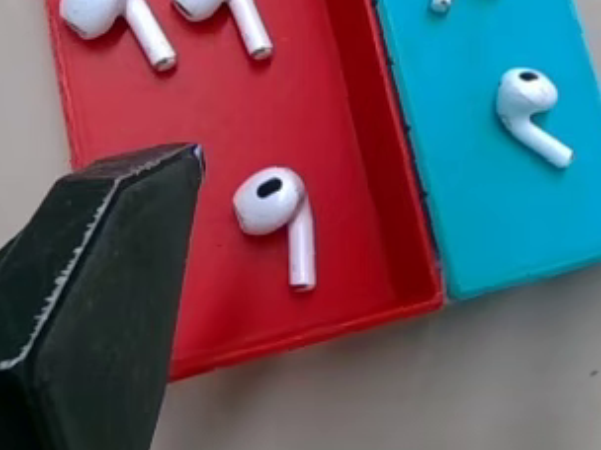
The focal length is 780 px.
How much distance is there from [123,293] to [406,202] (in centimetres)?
10.9

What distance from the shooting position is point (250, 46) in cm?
19.6

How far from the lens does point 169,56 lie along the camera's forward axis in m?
0.191

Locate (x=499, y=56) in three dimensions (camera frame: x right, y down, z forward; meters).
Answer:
(0.056, -0.048, 0.213)

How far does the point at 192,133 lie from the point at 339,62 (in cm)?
4.3

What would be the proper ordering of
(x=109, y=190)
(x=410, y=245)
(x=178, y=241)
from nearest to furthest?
(x=109, y=190), (x=178, y=241), (x=410, y=245)

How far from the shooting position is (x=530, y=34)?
0.215 meters

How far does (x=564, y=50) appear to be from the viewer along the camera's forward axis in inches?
8.52

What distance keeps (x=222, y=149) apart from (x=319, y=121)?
0.084 ft

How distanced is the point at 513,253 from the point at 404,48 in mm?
63

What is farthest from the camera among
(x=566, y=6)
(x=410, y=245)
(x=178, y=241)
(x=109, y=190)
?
(x=566, y=6)

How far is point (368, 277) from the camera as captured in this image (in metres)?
0.196

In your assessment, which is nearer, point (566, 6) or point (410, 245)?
point (410, 245)

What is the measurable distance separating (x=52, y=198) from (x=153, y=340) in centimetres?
2.0

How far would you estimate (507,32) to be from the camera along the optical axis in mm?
214

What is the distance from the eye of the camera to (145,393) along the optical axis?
0.086 metres

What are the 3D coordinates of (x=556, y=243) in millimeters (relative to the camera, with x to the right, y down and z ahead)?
(69, 5, 206)

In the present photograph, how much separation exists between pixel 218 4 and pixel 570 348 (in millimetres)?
126

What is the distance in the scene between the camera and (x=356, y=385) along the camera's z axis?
193mm

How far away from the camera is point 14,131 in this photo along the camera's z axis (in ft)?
0.629

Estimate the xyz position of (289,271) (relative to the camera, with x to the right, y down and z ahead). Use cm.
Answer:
(-0.2, 1.1, 18.9)

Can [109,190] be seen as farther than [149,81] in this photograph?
No

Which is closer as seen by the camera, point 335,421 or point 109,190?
point 109,190
